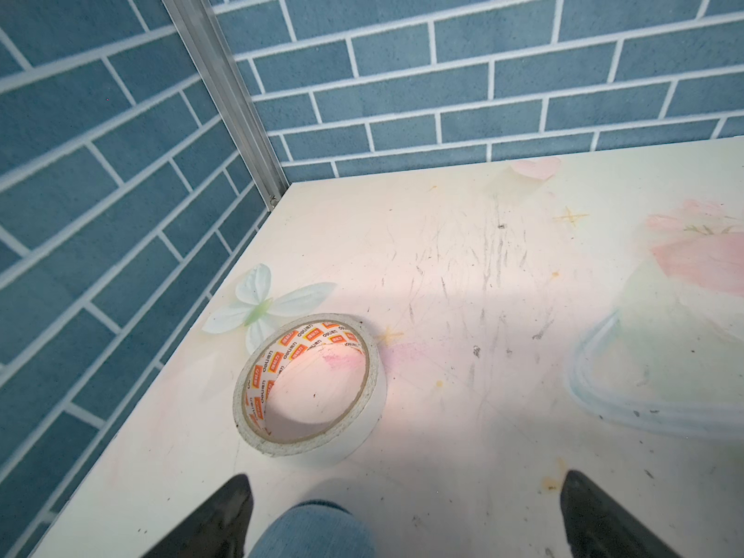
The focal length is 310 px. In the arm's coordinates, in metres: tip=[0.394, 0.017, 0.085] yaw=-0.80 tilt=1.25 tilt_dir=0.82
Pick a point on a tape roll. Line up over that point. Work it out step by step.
Tape roll: pixel (318, 450)
Where the gripper would land: (425, 542)
Gap right in the image ≈ -0.053 m
Gap up in the image ≈ 0.036 m
Image right, in the arm's axes = (cos(yaw), sin(yaw)) = (cos(-0.80), sin(-0.80)) = (0.697, -0.717)
Image up, in the arm's axes = (-sin(yaw), cos(yaw)) = (0.717, 0.697)
Move = gap right × image right + gap up × image up = -0.053 × (0.697, -0.717) + 0.036 × (0.717, 0.697) = (-0.011, 0.063) m
Target = tip + move = (0.394, 0.017) + (-0.011, 0.063) = (0.383, 0.080) m
Length of the move = √((-0.011)² + 0.063²) = 0.064 m
Lined up already (within 0.02 m)? 0.064 ≥ 0.02, so no
